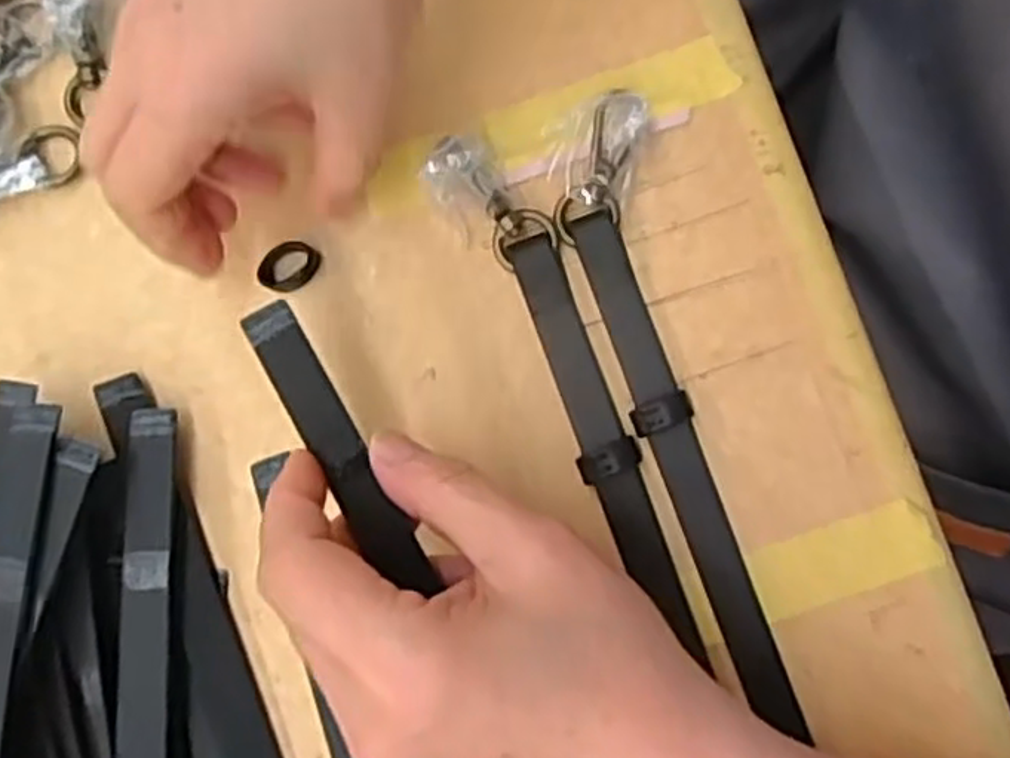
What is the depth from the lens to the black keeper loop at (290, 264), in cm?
33.6
